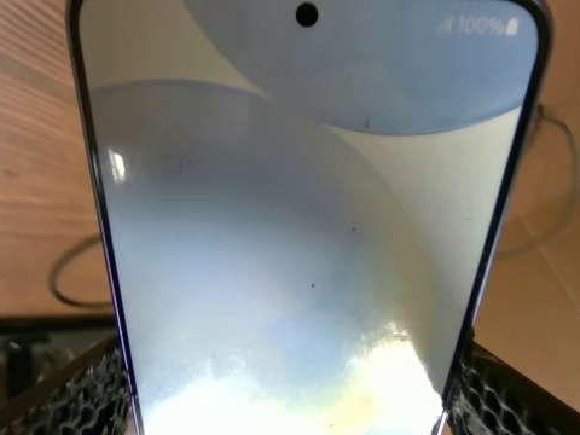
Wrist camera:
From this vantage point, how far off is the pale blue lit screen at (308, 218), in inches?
The depth is 2.7 inches.
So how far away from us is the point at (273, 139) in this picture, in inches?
Depth: 2.6 inches.
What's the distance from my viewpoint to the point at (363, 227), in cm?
It's 7.0 centimeters away.
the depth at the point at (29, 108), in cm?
I'd say 19.2 centimeters.
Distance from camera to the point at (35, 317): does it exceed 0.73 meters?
No.
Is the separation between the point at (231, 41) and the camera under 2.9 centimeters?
No.
